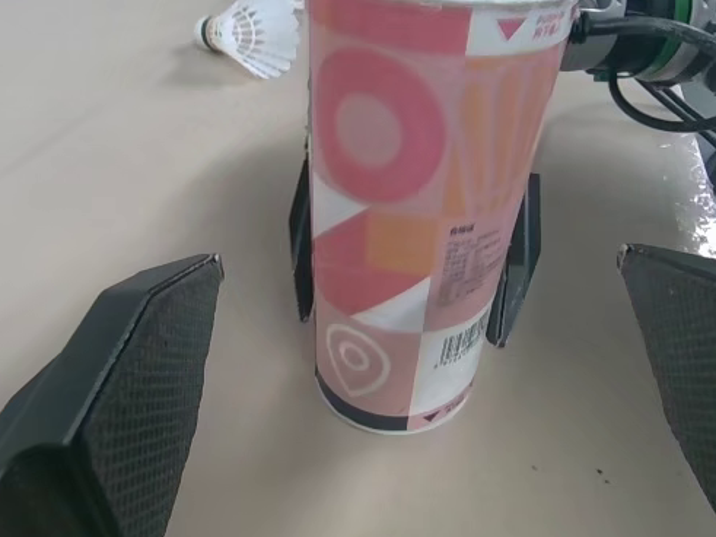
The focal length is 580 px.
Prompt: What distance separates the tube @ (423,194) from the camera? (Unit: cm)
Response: 14.4 cm.

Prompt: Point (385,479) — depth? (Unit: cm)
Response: 19.3 cm.

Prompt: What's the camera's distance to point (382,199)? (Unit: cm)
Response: 14.6 cm.

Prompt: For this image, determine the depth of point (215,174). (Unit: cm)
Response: 32.8 cm.

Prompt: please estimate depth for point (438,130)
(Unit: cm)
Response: 13.3 cm.

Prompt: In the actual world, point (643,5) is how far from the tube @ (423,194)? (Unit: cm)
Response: 26.2 cm.

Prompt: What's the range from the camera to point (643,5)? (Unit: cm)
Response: 31.5 cm.

